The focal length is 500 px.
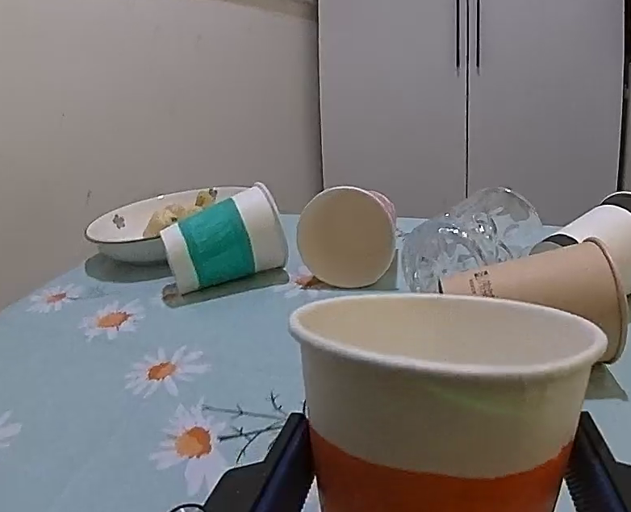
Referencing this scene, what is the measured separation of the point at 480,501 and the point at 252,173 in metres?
1.35

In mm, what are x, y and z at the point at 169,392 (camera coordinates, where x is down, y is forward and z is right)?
(73, 265, -85)

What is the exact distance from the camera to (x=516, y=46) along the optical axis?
137.0 cm

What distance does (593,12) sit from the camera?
4.055ft

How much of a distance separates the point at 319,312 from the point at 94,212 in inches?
33.37

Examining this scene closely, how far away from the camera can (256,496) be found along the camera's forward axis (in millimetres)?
85

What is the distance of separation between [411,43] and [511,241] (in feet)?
4.56

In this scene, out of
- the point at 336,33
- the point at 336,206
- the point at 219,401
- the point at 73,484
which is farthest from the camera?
the point at 336,33

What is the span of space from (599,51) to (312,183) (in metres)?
1.07

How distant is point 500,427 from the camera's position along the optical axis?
0.07 meters

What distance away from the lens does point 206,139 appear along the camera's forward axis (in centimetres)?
116.6

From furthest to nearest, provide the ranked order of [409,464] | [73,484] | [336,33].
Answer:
[336,33] > [73,484] > [409,464]

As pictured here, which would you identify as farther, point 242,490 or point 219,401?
point 219,401

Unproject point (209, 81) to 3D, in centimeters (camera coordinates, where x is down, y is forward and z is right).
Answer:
(-42.3, 114.4, -27.4)

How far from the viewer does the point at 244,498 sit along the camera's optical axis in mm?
85

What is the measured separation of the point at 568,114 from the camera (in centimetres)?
137.3

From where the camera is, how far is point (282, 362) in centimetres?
28.3

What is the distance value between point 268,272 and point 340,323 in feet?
0.99

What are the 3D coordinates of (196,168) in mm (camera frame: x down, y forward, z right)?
(-205, 1139, -286)

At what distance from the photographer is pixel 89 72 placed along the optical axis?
2.598ft

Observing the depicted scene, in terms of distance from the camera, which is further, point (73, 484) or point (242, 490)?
point (73, 484)

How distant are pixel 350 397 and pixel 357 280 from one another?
0.29 metres
